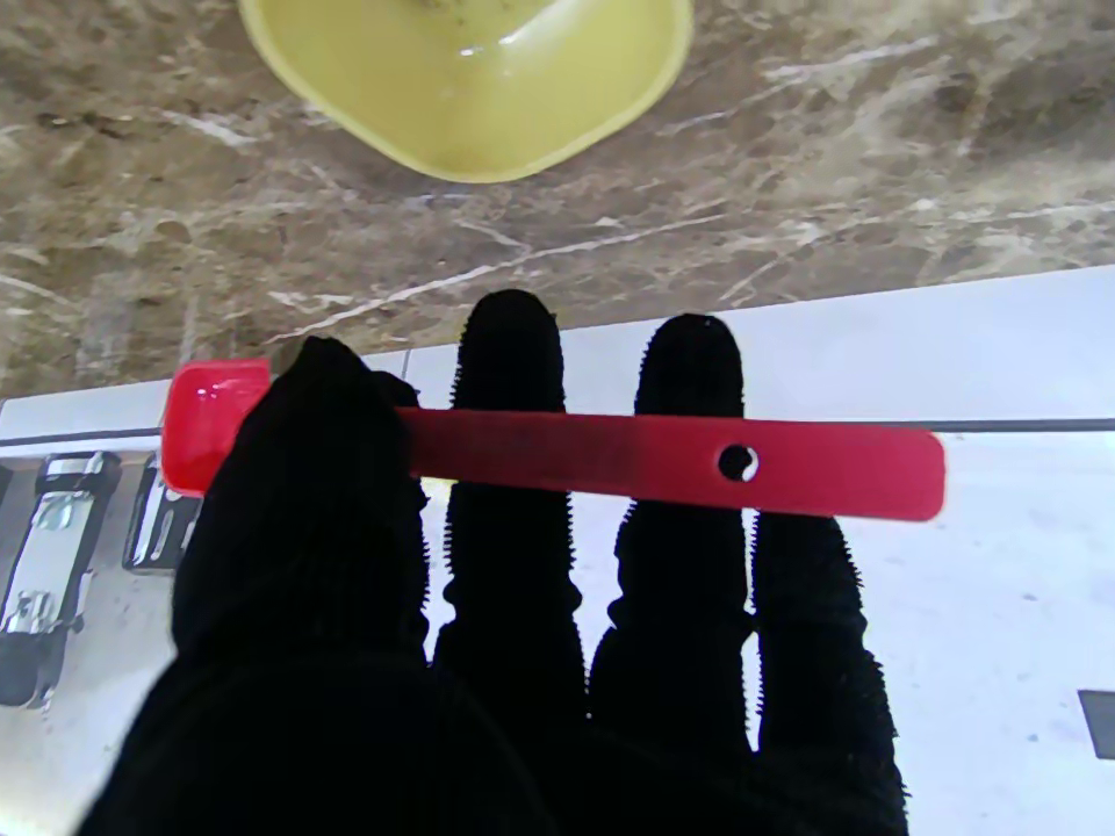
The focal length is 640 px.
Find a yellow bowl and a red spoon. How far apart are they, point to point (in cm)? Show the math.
Yellow bowl: pixel (480, 85), depth ≈ 18.9 cm
Red spoon: pixel (836, 468), depth ≈ 8.8 cm
Difference across the image ≈ 11.9 cm
Depth difference = 18.9 - 8.8 = 10.1 cm
Total distance = sqrt(difference across the image^2 + depth difference^2) = sqrt(11.9^2 + 10.1^2) = 15.6 cm
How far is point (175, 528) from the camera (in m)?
0.559
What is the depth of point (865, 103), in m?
0.216
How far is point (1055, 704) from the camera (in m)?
0.344
